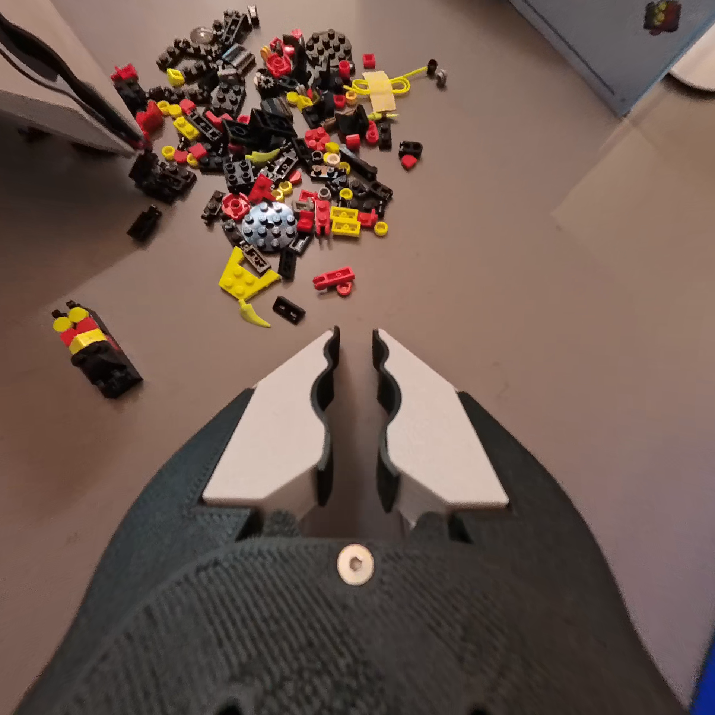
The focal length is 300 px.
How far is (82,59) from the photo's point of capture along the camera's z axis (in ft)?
0.448

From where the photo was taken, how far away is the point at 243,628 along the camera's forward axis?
1.70 inches

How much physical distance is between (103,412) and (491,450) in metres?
0.178

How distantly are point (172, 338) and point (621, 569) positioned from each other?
249mm

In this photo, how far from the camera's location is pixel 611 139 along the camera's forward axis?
199mm

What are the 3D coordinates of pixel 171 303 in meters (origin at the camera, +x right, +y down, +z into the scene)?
(-0.102, -0.030, 0.164)

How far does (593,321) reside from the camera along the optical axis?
169 mm

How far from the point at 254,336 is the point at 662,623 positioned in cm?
23.6

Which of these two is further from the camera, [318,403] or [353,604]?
[318,403]

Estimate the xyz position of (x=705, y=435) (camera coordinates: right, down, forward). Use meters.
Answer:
(0.181, 0.041, 0.156)

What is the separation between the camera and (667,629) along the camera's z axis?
13.5cm

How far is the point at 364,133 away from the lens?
0.189 metres

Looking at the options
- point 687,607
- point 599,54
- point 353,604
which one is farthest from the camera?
point 599,54

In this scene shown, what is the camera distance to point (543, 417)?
15.7cm

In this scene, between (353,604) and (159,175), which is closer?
(353,604)

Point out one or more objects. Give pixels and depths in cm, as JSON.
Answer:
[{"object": "black tile", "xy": [288, 309], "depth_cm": 16.3}]

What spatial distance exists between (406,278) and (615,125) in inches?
7.30

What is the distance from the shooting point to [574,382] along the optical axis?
161mm
